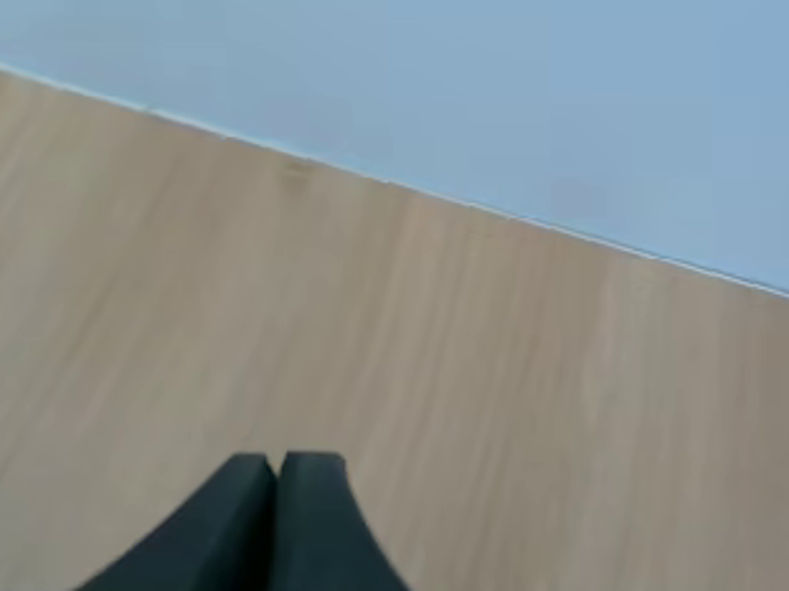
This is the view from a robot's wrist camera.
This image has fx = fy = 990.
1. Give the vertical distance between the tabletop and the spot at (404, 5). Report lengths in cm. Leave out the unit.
10.0
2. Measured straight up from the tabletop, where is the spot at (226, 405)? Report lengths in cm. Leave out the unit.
0.0
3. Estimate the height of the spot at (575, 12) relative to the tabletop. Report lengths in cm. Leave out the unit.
11.5
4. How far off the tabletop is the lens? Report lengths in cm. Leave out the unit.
32.8
